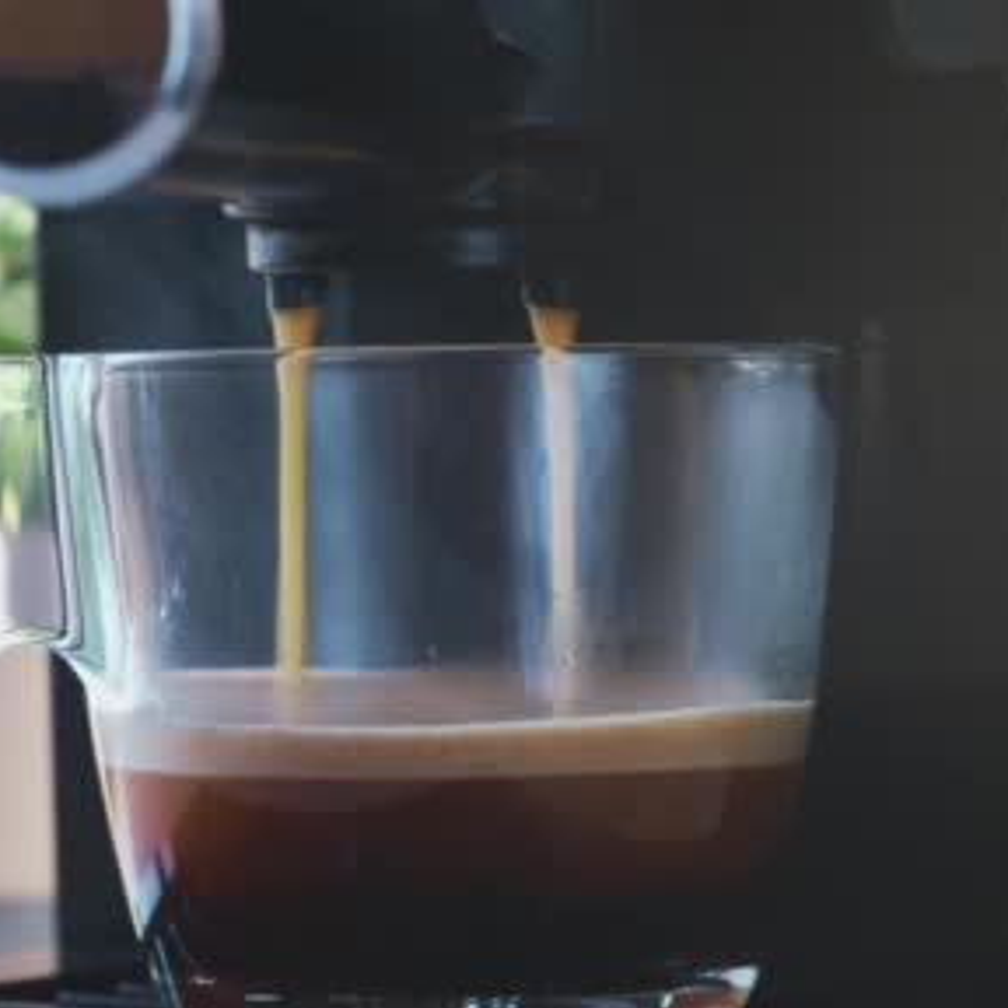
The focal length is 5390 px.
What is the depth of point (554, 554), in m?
0.533
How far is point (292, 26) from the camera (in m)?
0.506
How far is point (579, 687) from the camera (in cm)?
53.5
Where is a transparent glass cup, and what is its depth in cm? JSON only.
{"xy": [407, 656], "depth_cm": 53.4}
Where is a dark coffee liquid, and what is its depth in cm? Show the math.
Pixel: (456, 852)
Edge pixels: (127, 859), (778, 838)
Size in pixels = √((778 - 127)² + (859 - 838)²) = 651 px
Real size ≈ 6.5 cm
Distance from the camera = focal length · real size / size in pixels = 5390 · 6.5 / 651 = 53.8 cm
